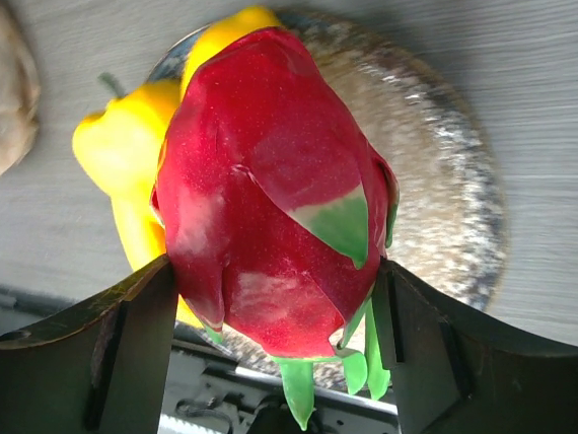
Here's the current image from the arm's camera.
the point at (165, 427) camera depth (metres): 0.490
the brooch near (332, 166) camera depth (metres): not in this picture
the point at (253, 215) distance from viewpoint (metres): 0.117
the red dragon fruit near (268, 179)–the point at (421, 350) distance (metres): 0.061
